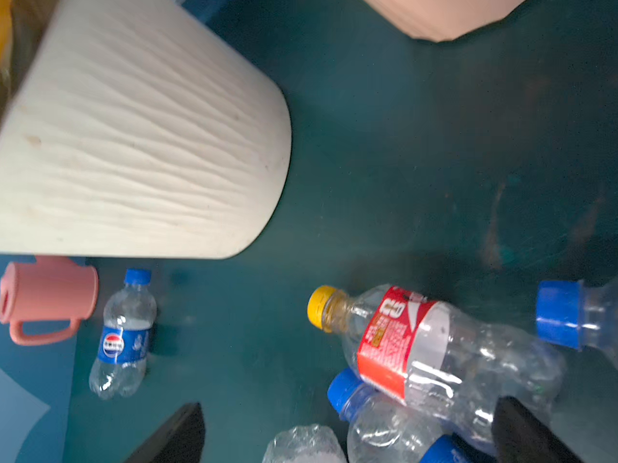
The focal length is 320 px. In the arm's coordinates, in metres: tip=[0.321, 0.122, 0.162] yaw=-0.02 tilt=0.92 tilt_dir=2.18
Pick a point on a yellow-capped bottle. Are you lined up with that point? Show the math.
Yellow-capped bottle: pixel (424, 347)
Where the gripper would land, going straight down: (444, 371)
Error right in the image ≈ -0.010 m
Error up in the image ≈ 0.011 m
Image right, in the arm's axes = (cos(yaw), sin(yaw)) = (cos(-0.02), sin(-0.02)) = (1.000, -0.020)
Image up, in the arm's axes = (-sin(yaw), cos(yaw)) = (0.020, 1.000)
Move = error right · image right + error up · image up = -0.010 · (1.000, -0.020) + 0.011 · (0.020, 1.000) = (-0.010, 0.011) m
Target = tip + move = (0.321, 0.122) + (-0.010, 0.011) = (0.311, 0.133) m
Length of the move = √((-0.010)² + 0.011²) = 0.015 m
Lined up (within 0.02 m)? 0.015 < 0.02, so yes
